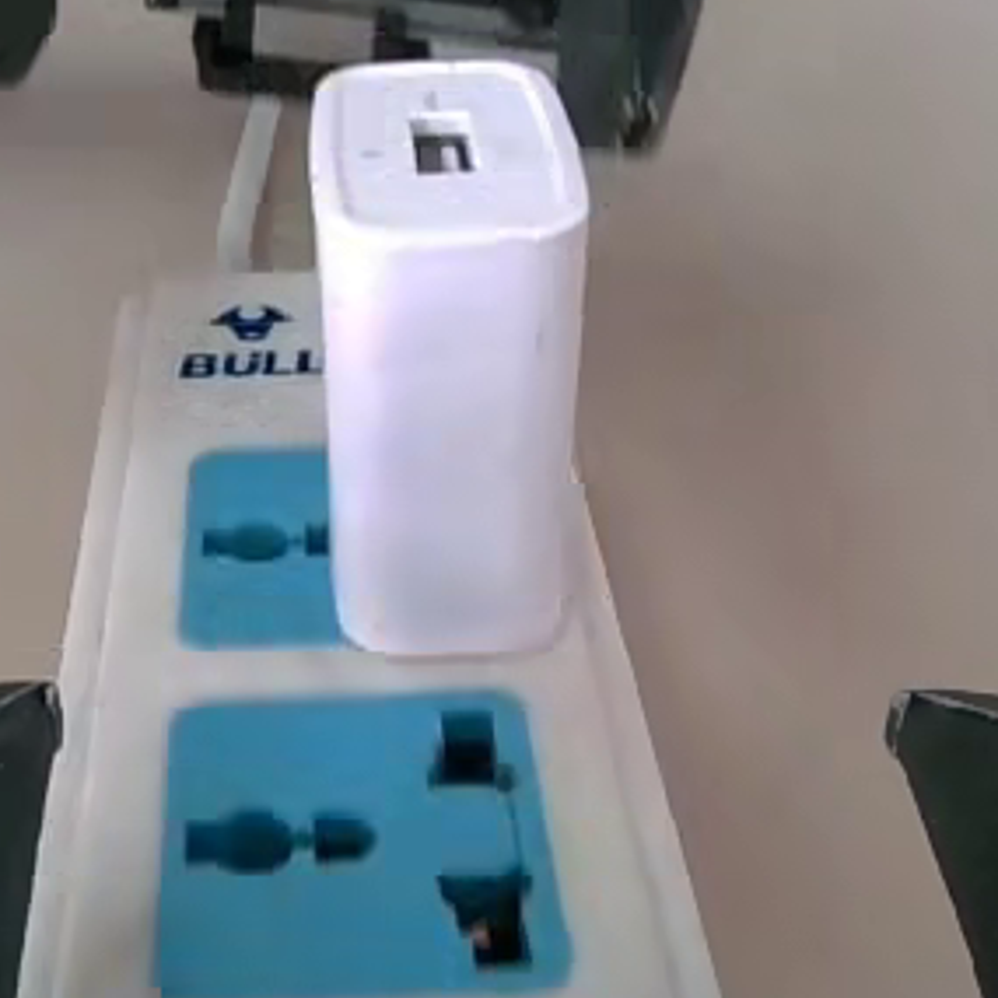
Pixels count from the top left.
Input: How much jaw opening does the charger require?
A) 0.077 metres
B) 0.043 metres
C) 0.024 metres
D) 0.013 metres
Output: C
